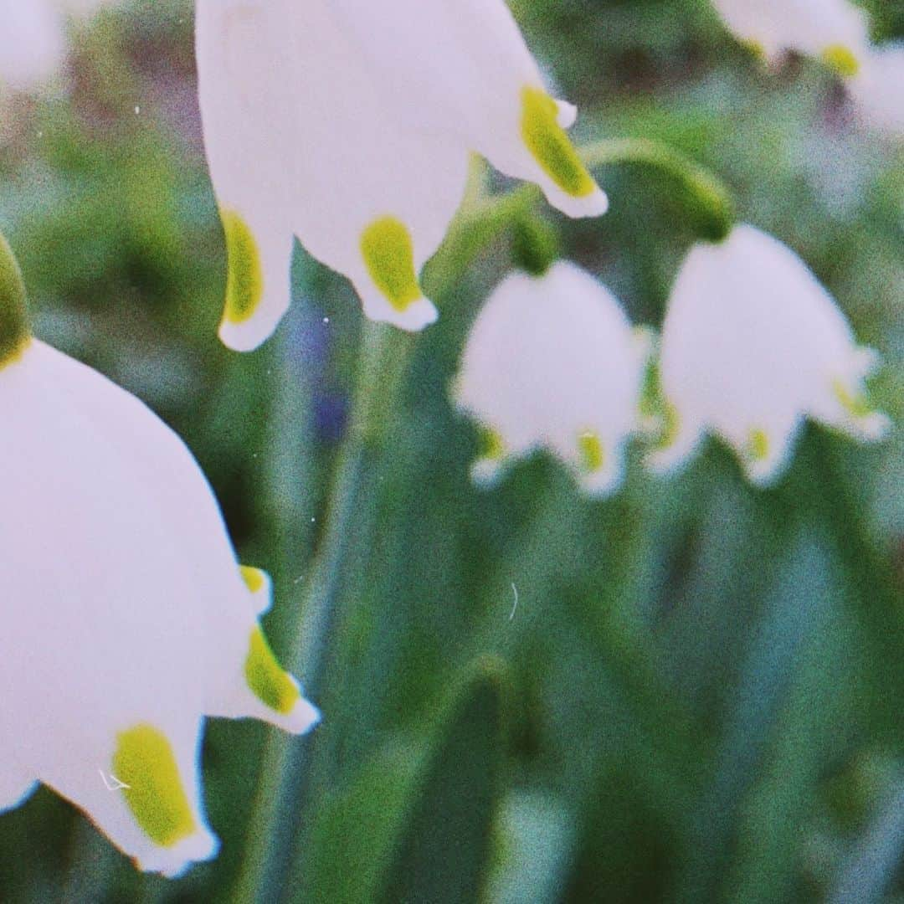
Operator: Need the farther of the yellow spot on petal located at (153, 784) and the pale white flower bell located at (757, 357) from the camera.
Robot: the pale white flower bell
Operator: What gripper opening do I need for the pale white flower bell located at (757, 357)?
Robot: 1.7 cm
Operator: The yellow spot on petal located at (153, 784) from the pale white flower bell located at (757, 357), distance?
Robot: 6.3 cm
